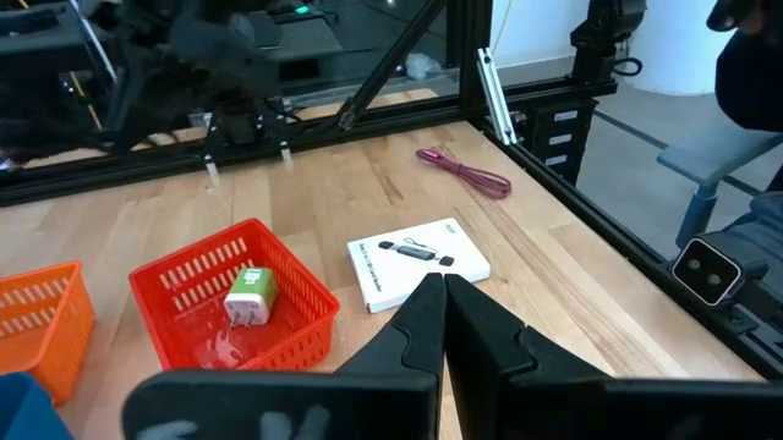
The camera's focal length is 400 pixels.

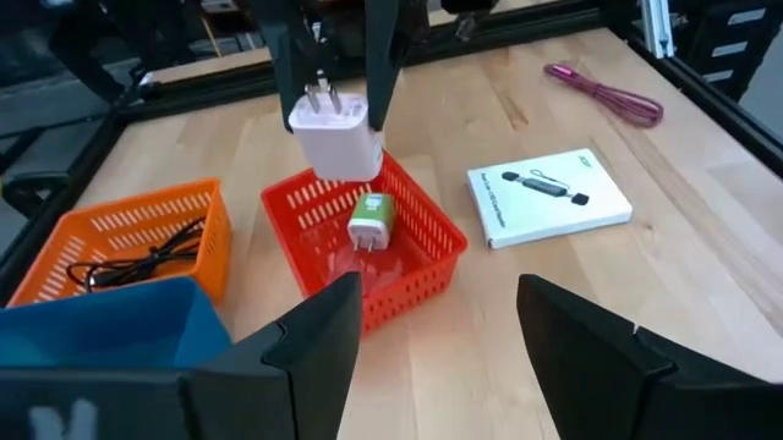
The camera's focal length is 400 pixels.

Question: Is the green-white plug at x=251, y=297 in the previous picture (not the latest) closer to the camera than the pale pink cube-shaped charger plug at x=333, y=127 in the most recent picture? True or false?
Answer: false

